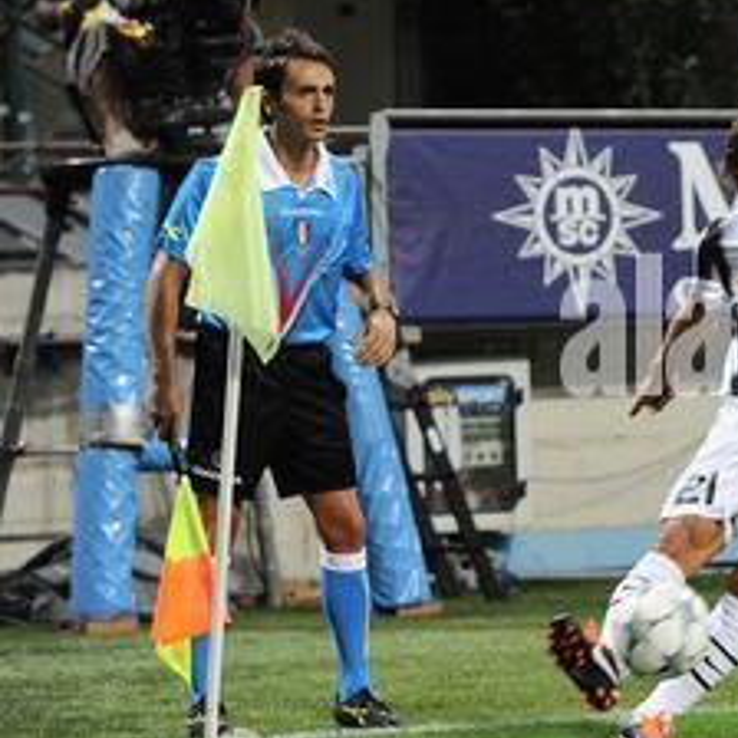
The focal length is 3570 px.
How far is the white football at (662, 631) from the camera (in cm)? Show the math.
Endpoints: (665, 585), (665, 676)
Real size ≈ 28.4 cm
Size in pixels = 676 - 585 = 91 px
Distance = focal length * real size / size in pixels = 3570 * 28.4 / 91 = 1114.2 cm
